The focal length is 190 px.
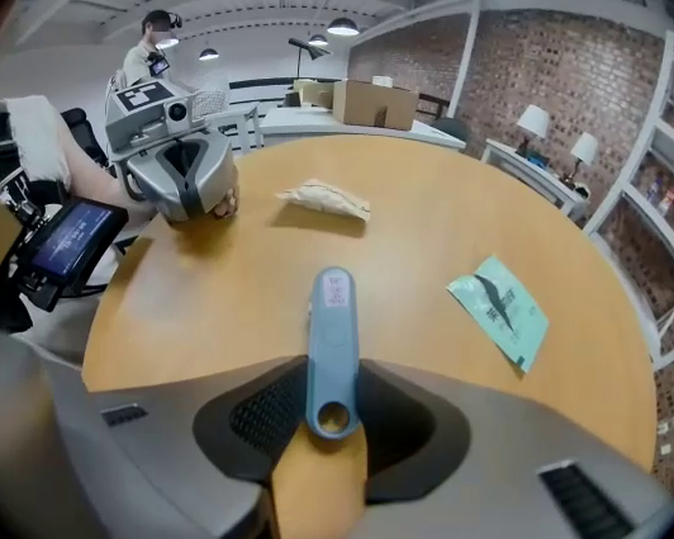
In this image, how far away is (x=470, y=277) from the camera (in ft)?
0.539

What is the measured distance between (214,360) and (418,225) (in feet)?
0.782

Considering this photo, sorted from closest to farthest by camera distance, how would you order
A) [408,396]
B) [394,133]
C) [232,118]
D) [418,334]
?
1. [408,396]
2. [418,334]
3. [394,133]
4. [232,118]

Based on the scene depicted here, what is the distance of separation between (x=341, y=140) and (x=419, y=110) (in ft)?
9.483

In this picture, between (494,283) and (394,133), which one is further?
(394,133)

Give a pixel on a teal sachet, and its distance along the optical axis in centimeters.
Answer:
(502,308), 13.6 centimeters

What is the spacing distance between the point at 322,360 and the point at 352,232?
130mm

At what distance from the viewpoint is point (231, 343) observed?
4.41 inches

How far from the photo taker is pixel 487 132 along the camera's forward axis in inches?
60.66

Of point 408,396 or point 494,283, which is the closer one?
point 408,396

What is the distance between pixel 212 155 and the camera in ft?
0.375

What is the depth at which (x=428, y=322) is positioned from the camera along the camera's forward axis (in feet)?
0.452

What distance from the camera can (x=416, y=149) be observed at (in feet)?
1.449

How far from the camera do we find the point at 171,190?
0.301 feet

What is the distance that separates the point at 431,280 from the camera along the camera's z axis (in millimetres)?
166

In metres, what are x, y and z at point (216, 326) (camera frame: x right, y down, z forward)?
(-0.083, 0.040, 0.117)

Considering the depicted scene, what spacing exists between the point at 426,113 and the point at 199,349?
3.377 meters

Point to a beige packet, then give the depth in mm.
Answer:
(327, 199), 182 mm

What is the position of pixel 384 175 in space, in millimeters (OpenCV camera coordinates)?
(81, -159, 300)
